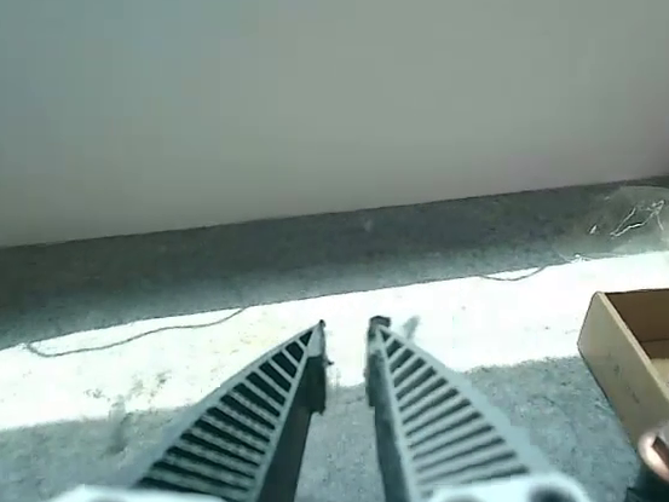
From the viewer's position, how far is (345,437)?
0.321 m

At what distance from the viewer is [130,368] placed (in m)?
0.370

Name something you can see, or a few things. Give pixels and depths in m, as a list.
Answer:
- dim wall (333,82): 0.454 m

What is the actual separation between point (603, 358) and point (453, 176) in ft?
0.794

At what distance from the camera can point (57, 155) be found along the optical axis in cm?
45.1

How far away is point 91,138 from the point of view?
447 millimetres

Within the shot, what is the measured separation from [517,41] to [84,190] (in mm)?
389

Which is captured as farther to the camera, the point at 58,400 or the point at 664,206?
the point at 664,206

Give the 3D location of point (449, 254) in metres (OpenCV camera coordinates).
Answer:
(0.099, 0.003, 0.467)

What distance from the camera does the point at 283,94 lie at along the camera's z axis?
0.453 meters

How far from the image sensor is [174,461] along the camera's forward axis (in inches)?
3.43

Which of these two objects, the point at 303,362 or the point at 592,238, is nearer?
the point at 303,362

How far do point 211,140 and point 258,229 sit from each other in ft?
0.292

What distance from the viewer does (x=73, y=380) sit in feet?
1.189

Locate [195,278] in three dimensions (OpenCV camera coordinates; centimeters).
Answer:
(-11.2, 2.3, 44.6)

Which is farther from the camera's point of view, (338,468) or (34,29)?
(34,29)

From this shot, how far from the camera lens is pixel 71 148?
44.9cm

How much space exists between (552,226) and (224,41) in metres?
0.326
